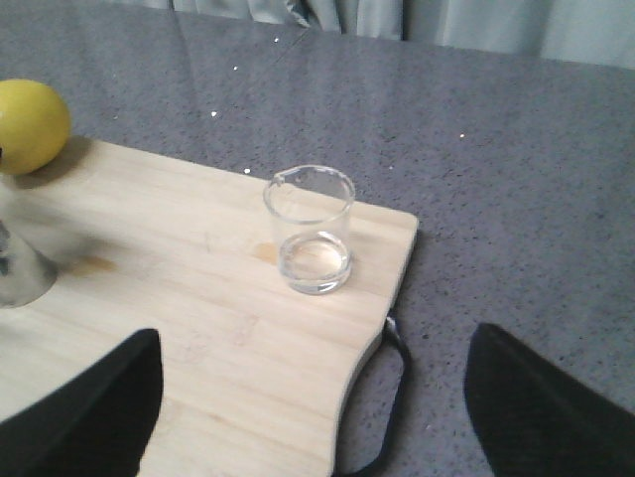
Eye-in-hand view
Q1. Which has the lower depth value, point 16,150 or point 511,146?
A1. point 16,150

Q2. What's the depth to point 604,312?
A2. 28.9 centimeters

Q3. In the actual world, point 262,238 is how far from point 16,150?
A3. 18.1 centimeters

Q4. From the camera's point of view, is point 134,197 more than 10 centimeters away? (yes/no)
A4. yes

